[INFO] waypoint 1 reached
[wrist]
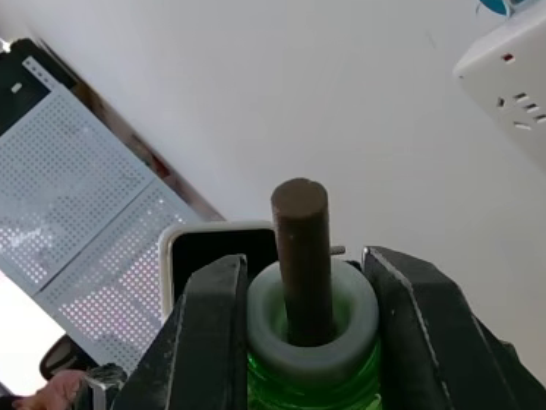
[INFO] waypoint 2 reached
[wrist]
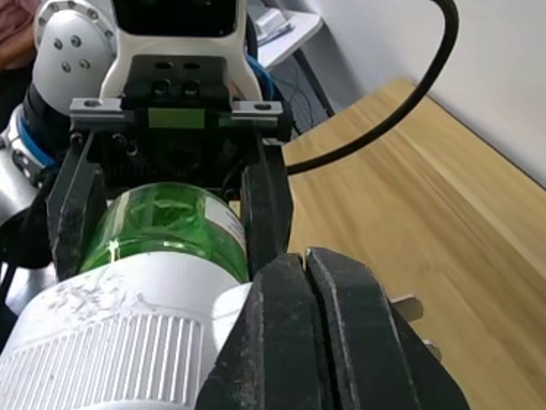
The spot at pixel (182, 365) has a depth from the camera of 0.094 meters.
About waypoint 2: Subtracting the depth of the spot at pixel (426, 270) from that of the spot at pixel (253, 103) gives -0.300 meters.
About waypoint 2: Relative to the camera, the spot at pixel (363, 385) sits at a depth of 0.062 meters.
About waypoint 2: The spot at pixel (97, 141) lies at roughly 0.192 meters from the camera.
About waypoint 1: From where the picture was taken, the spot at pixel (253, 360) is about 0.086 meters away.
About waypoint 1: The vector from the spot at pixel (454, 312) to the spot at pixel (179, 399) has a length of 0.037 meters.
